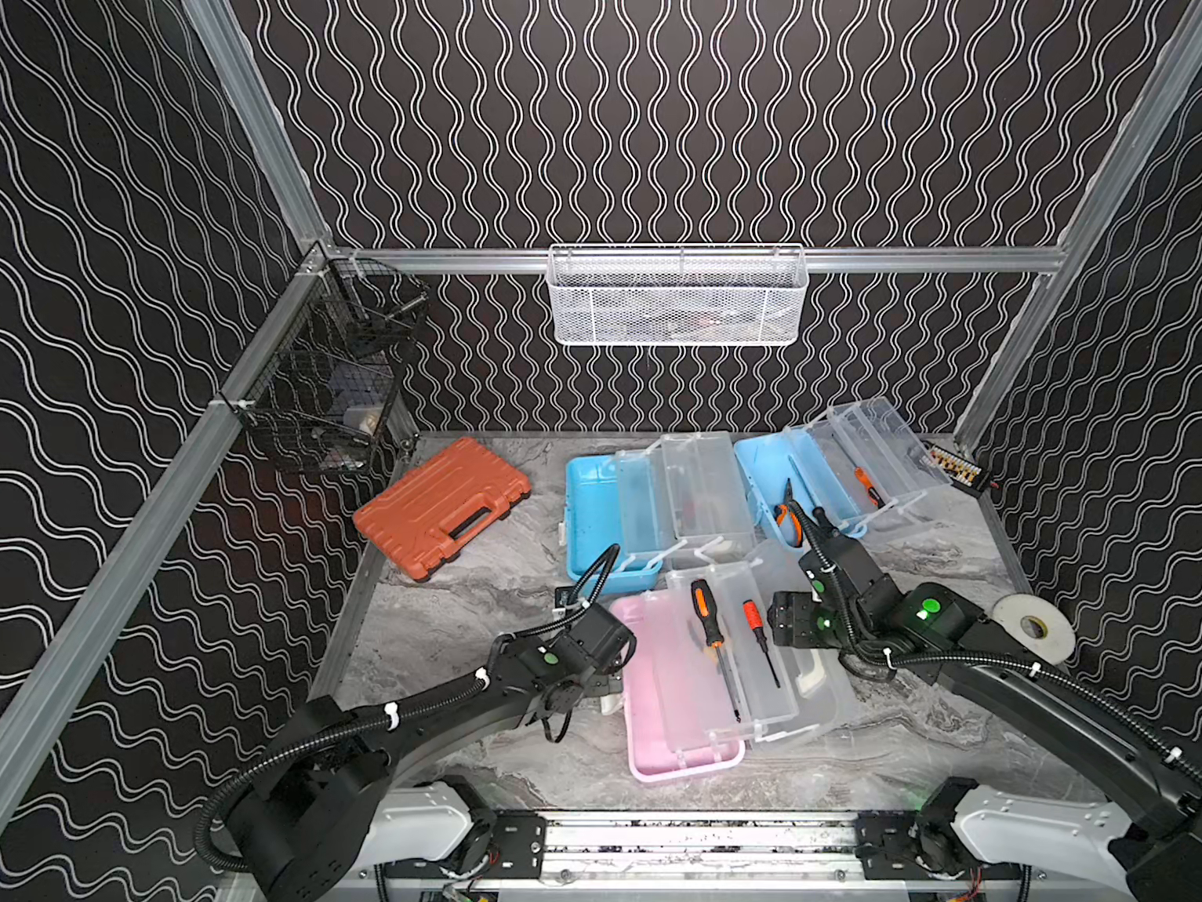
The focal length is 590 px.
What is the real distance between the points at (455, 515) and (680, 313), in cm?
52.5
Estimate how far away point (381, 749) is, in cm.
44.9
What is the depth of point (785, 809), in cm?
79.6
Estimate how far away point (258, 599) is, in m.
0.806
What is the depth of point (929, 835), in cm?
66.9
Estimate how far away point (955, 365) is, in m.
1.133
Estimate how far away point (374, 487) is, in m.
1.130
